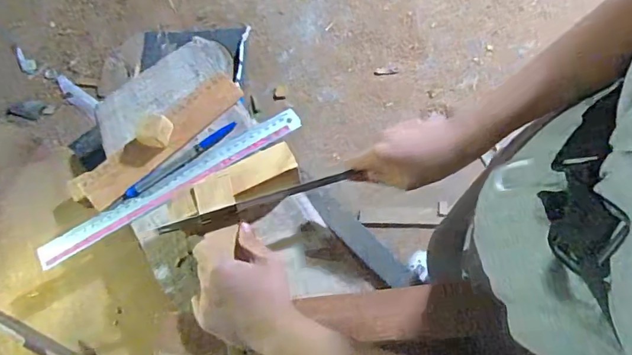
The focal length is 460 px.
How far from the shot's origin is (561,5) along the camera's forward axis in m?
1.459

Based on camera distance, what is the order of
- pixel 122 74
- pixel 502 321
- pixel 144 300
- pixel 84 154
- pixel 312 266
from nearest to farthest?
1. pixel 502 321
2. pixel 312 266
3. pixel 144 300
4. pixel 84 154
5. pixel 122 74

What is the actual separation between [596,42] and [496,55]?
45.16 inches

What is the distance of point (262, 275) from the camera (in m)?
0.407

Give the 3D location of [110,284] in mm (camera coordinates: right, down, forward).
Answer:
(-238, 125, 535)

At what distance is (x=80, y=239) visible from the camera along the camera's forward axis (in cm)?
50.6

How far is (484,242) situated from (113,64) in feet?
4.819

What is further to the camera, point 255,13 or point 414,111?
point 255,13

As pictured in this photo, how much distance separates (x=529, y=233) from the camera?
1.112 ft

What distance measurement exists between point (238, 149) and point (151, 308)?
20.5 centimetres

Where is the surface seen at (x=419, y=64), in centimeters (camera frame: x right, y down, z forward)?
(32.2, -35.4, 143.6)

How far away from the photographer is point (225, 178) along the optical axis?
463 millimetres

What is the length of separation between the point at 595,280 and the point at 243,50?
1344 millimetres

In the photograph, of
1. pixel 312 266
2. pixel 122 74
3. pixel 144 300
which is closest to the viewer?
pixel 312 266

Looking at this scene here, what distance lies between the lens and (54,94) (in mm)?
1522

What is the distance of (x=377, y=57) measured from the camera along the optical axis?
1.454m

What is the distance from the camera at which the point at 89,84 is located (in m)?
1.512

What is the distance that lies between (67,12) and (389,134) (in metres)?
1.609

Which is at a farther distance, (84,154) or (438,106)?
(438,106)

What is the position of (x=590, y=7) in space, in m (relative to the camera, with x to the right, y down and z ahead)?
(0.872, -0.541, 1.463)

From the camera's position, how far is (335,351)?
35.3 centimetres

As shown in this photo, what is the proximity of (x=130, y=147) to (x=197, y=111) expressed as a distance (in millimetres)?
88

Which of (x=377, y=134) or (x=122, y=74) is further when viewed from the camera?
(x=122, y=74)
